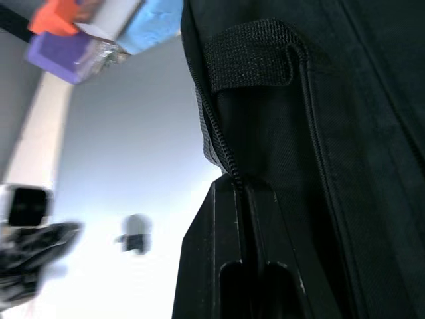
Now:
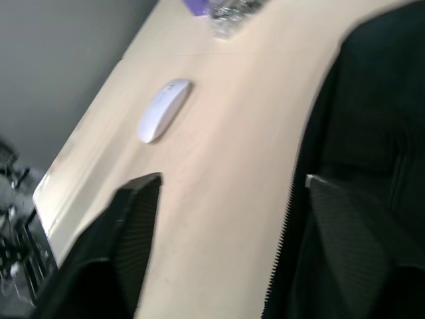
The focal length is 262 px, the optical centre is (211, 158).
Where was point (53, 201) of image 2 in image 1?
out of view
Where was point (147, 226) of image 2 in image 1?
on the gripper
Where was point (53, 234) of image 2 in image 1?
out of view
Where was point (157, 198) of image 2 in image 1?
on the gripper
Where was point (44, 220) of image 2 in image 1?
out of view
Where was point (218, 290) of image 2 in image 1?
out of view
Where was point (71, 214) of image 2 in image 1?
out of view
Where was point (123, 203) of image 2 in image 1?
on the gripper
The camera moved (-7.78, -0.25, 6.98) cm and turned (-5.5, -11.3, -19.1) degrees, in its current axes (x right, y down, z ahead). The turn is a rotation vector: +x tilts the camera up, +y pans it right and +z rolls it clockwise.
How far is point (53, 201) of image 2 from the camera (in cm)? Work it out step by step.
Match in image 1: out of view, so can't triangulate
Depth by eye ≈ 50.3 cm
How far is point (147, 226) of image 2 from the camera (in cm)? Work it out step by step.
Match in image 1: it moves with the camera, so can't triangulate
Depth by eye ≈ 8.1 cm
